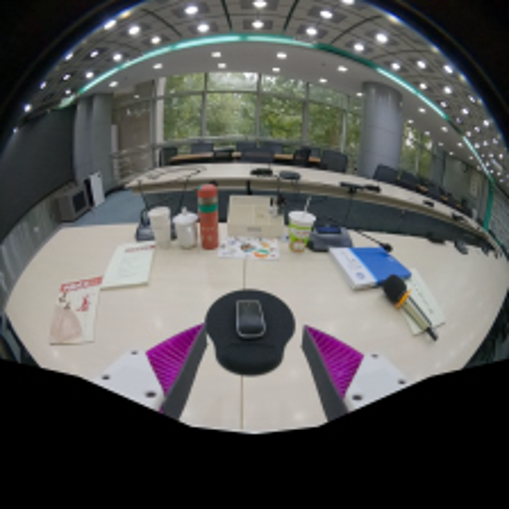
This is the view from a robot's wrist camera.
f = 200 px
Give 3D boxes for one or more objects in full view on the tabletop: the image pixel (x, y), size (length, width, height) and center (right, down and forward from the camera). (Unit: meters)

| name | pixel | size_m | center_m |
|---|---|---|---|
| black mouse pad | [242, 357] | [0.218, 0.200, 0.015] | [-0.002, 0.167, 0.432] |

